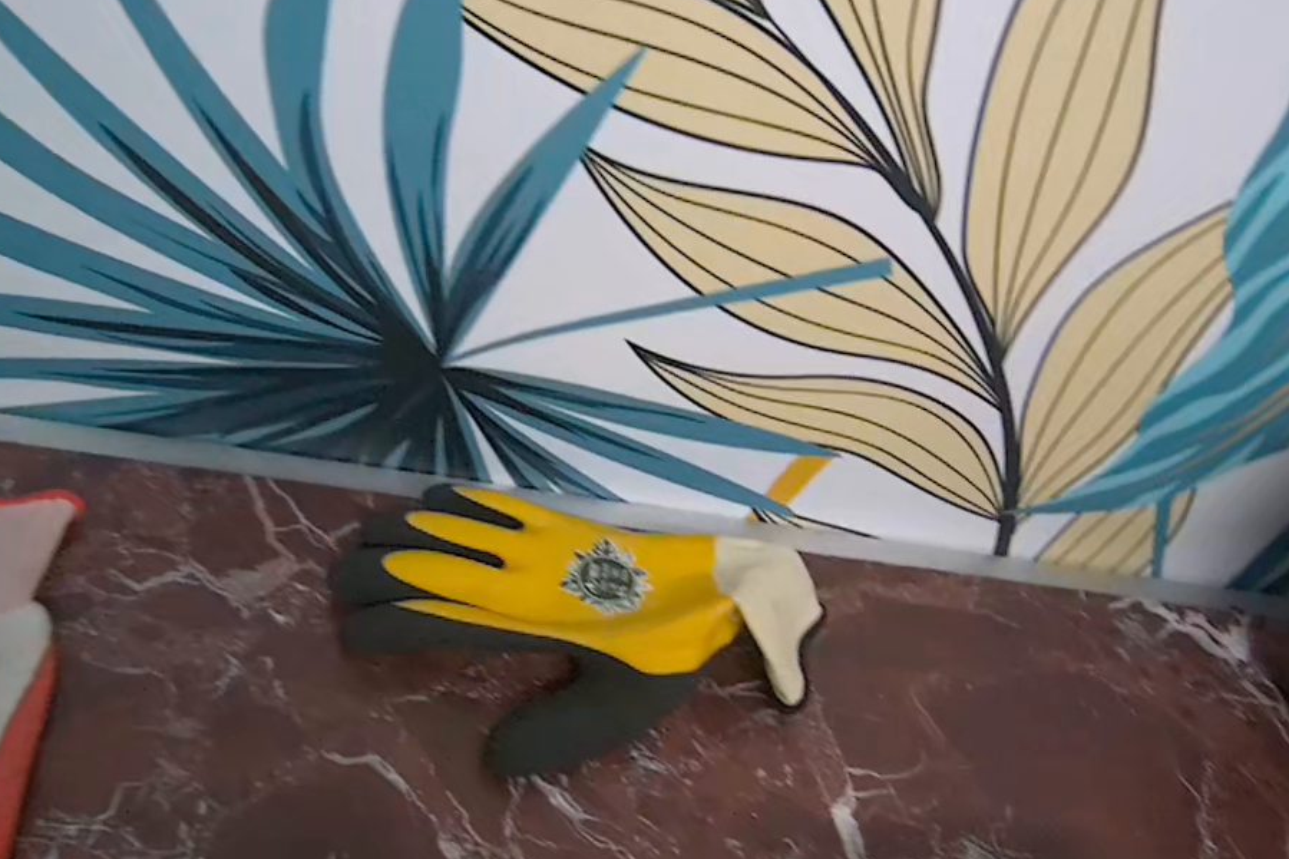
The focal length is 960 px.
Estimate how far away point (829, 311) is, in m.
0.479
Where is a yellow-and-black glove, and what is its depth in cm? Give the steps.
Location: (482, 570)
Opposite edges: (339, 603), (806, 691)
Size in pixels = √((806 - 339)² + (691 - 603)²) = 475 px
Physical size ≈ 21.6 cm
Depth = focal length × physical size / size in pixels = 960 × 21.6 / 475 = 43.7 cm
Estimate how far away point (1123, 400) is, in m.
0.528
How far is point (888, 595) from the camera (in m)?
0.524
